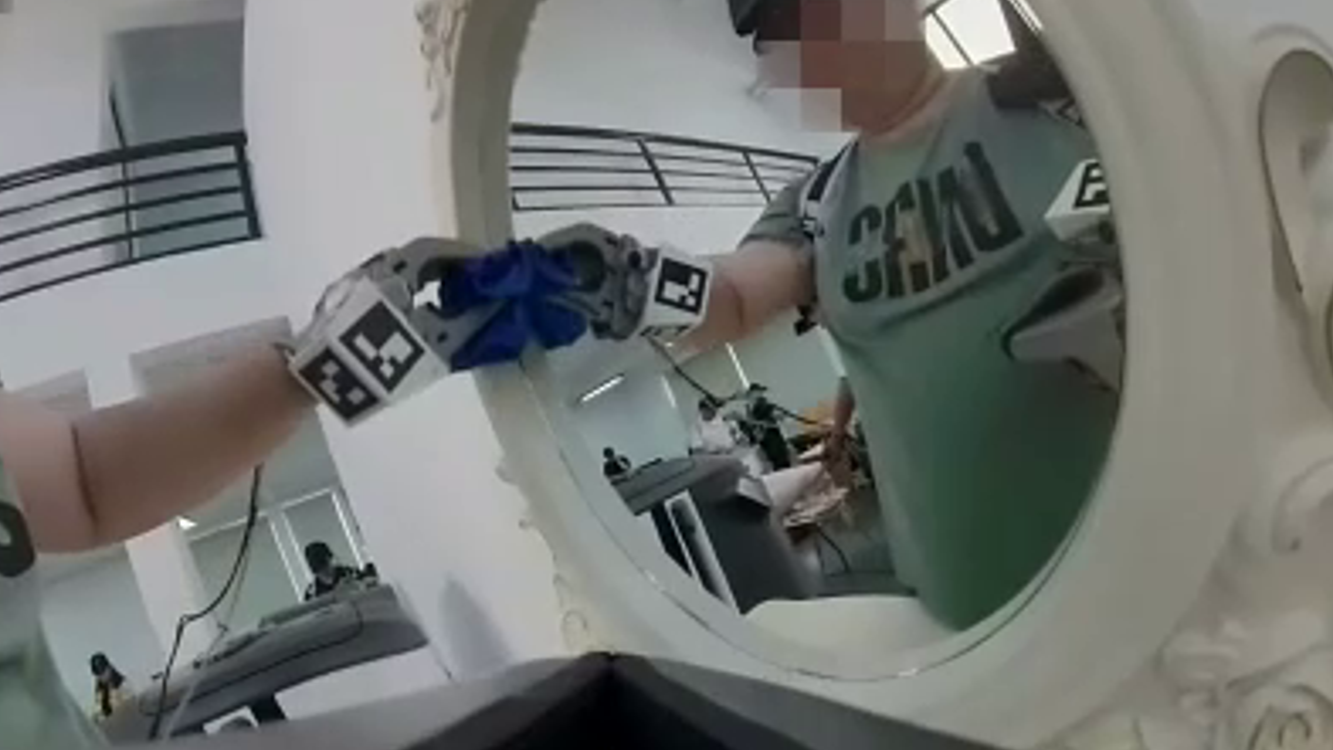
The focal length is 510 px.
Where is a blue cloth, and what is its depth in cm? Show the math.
Position in the image: (527, 283)
Edges: (496, 253), (522, 355)
Size in pixels = sqrt((522 - 496)**2 + (355 - 253)**2) = 105 px
Real size ~ 9.4 cm
Depth = focal length * real size / size in pixels = 510 * 9.4 / 105 = 45.7 cm
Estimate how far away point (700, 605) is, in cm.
38.9
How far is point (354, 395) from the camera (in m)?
0.33
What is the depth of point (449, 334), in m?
0.41
